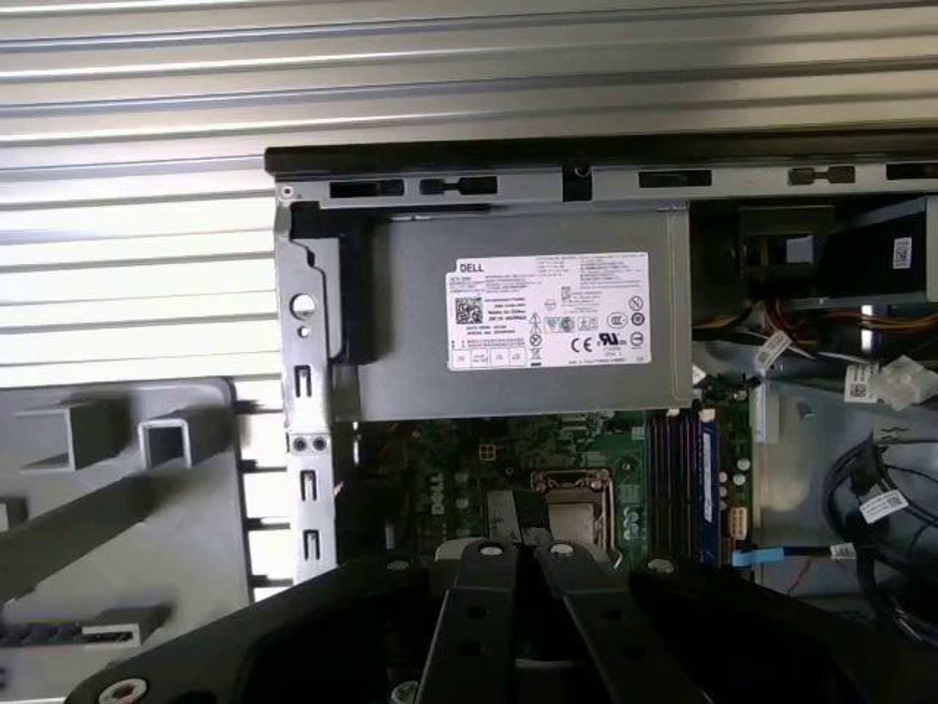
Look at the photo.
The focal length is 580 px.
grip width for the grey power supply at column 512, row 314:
8 centimeters
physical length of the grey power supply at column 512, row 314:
12 centimeters
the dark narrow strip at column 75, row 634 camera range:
37 centimeters
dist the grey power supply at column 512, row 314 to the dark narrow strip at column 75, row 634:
36 centimeters
